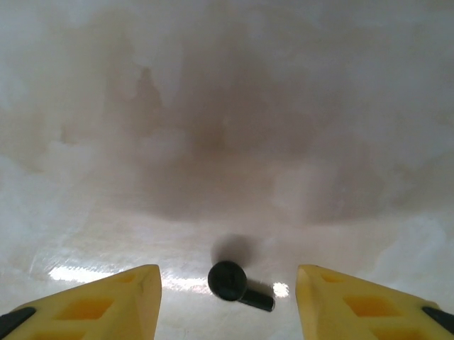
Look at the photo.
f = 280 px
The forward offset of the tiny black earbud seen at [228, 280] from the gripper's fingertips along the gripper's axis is 0.8 centimeters.
